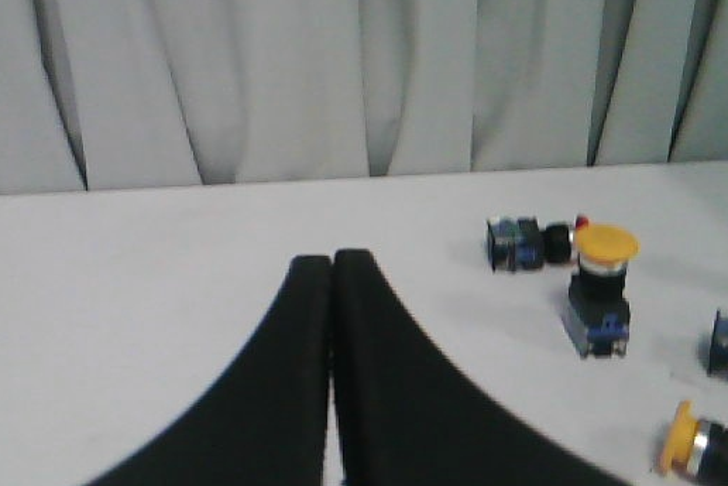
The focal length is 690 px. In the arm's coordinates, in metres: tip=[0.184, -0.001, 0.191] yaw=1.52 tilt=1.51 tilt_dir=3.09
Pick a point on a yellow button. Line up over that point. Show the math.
Yellow button: pixel (608, 245)
Spot straight below the gripper: (345, 343)
Offset right in the image ≈ 0.163 m
Offset up in the image ≈ 0.257 m
Image right, in the arm's axes = (cos(yaw), sin(yaw)) = (cos(1.52), sin(1.52)) = (0.051, 0.999)
Image up, in the arm's axes = (-sin(yaw), cos(yaw)) = (-0.999, 0.051)
Move = offset right · image right + offset up · image up = 0.163 · (0.051, 0.999) + 0.257 · (-0.999, 0.051) = (-0.248, 0.176) m
Target = tip + move = (0.184, -0.001) + (-0.248, 0.176) = (-0.064, 0.175) m
Length of the move = √((-0.248)² + 0.176²) = 0.304 m
Lined up before moving (within 0.02 m)? 0.304 ≥ 0.02, so no
